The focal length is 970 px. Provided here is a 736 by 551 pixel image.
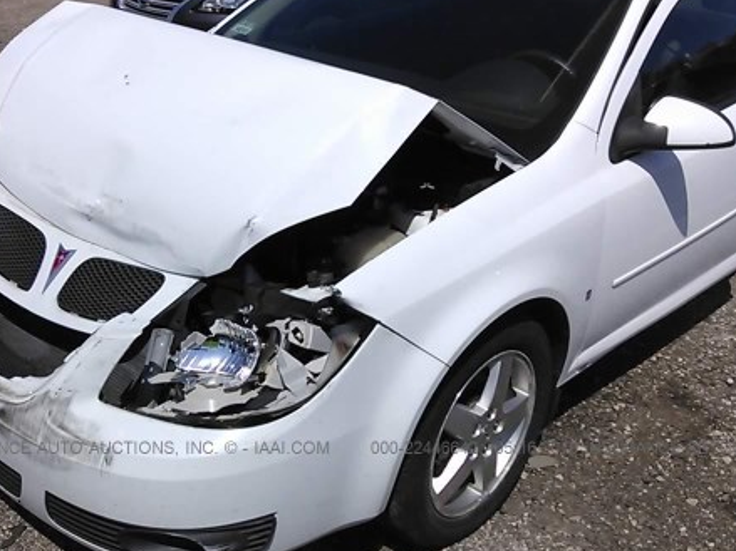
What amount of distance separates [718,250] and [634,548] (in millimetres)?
1360

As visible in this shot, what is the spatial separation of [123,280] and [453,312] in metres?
0.85

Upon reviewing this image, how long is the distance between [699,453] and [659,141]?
3.75ft

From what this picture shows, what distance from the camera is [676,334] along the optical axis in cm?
422

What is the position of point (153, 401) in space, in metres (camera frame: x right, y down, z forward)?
(-0.51, 0.30, 2.31)

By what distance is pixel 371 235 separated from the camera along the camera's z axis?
8.93 ft

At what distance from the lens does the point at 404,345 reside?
7.77 feet

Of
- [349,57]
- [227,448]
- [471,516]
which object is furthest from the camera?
[349,57]

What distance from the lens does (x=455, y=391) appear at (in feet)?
8.41

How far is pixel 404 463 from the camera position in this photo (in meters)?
2.51

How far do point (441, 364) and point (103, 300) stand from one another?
2.88ft

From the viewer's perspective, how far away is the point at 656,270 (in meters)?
3.33

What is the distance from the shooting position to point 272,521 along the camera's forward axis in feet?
7.57

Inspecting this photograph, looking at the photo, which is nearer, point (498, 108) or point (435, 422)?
point (435, 422)

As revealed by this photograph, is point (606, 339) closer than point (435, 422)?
No

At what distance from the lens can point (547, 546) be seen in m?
2.89

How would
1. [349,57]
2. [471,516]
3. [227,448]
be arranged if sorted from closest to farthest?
[227,448] → [471,516] → [349,57]

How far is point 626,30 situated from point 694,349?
156cm

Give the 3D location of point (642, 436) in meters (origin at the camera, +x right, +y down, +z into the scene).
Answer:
(0.97, 0.57, 3.46)

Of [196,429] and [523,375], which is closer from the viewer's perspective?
[196,429]

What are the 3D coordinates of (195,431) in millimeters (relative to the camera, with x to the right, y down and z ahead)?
(-392, 354, 2212)

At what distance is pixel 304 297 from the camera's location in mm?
2386

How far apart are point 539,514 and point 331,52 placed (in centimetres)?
171
